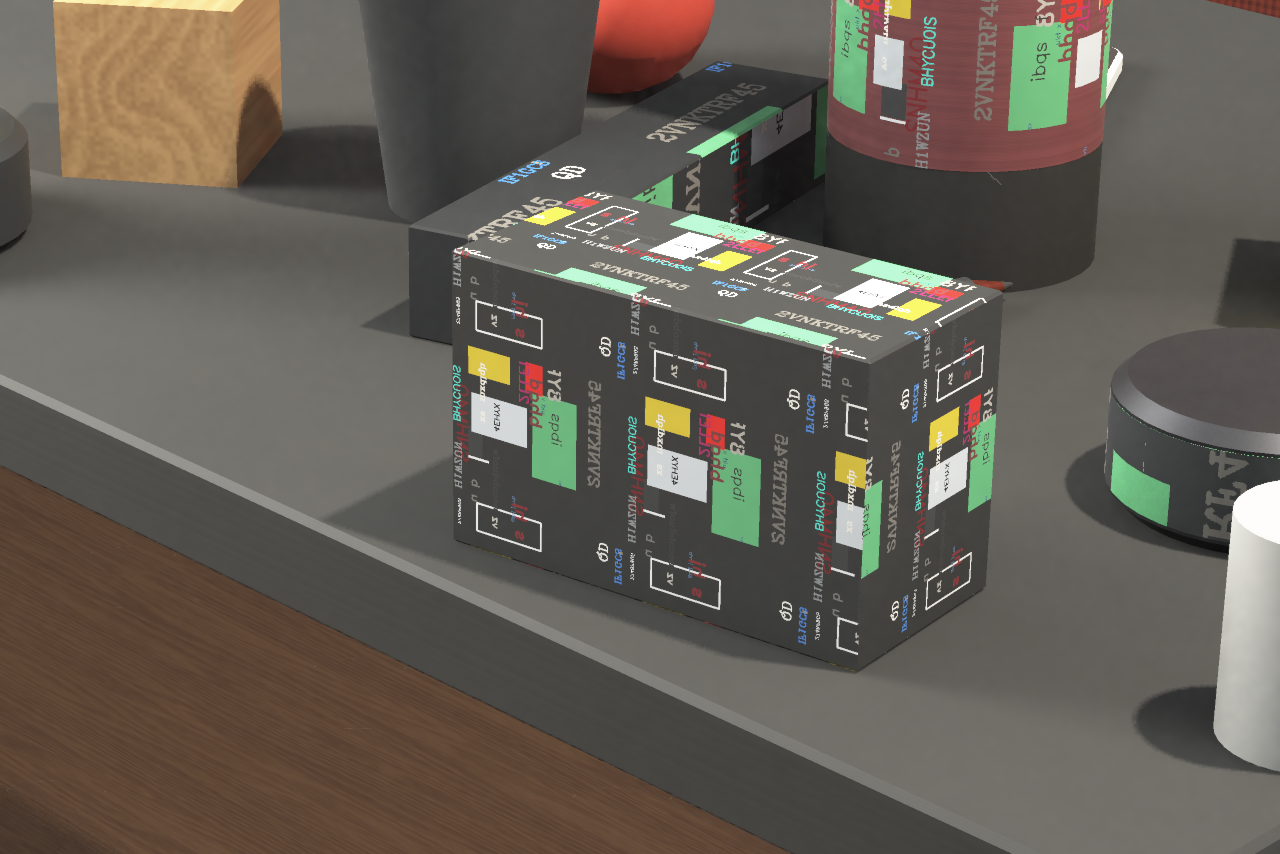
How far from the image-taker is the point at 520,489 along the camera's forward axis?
86.0 cm

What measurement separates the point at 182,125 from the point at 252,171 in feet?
0.110

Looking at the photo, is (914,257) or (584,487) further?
(914,257)

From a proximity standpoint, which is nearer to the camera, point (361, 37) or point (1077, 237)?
point (1077, 237)

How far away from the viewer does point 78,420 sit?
95.7 centimetres

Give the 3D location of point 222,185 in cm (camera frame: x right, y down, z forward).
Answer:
(-14.1, -8.1, 114.3)

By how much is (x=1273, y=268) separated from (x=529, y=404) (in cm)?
33.2

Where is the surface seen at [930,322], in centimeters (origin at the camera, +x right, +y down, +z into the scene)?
(6.9, -2.5, 80.6)

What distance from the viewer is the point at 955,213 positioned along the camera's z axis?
104.8 centimetres

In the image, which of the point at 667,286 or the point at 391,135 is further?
the point at 391,135

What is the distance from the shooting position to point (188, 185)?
3.753 feet

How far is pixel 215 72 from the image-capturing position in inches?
44.39

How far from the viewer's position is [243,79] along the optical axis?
3.739 feet

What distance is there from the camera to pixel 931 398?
810mm

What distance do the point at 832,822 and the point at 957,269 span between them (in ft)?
1.038

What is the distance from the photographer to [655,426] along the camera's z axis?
32.55 inches

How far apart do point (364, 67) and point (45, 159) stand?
6.07 inches
